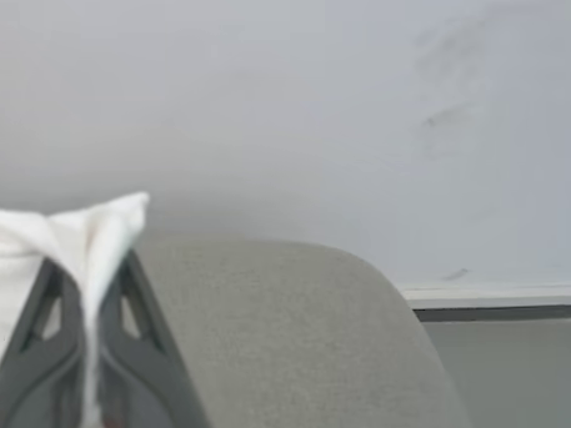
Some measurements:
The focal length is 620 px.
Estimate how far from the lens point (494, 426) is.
77.9 cm.
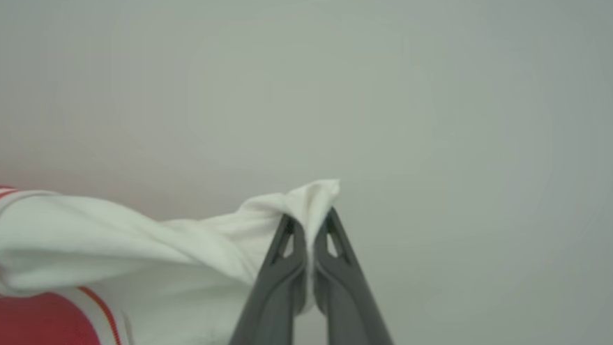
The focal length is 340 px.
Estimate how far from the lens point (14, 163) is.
26.1 cm.
